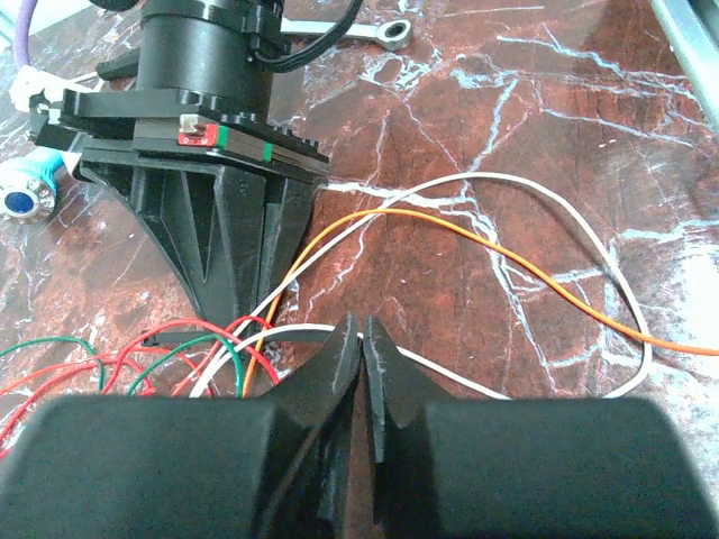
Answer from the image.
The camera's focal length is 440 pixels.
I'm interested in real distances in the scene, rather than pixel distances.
<question>So how far is point x=666, y=80 from point x=7, y=417?</question>
<answer>35.4 cm</answer>
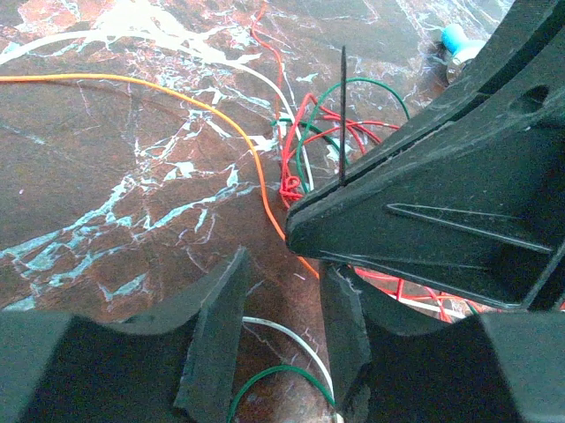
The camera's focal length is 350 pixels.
<question>So how far is point x=370, y=124 from point x=329, y=382?</question>
<answer>16.5 cm</answer>
